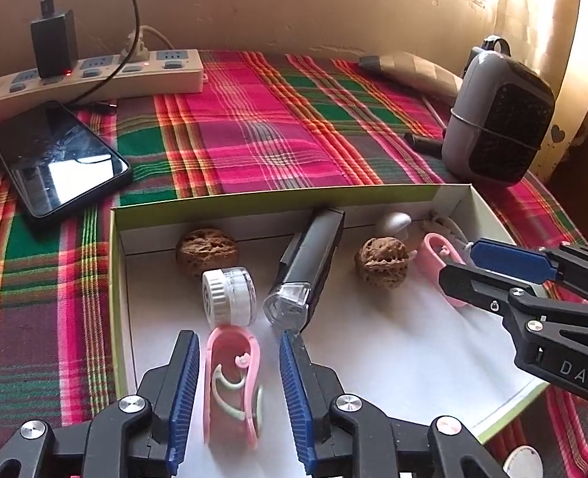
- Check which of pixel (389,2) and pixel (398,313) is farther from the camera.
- pixel (389,2)
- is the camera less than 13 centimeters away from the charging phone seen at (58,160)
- no
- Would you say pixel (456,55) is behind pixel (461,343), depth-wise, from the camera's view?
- yes
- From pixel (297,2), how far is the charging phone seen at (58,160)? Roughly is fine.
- approx. 42 centimeters
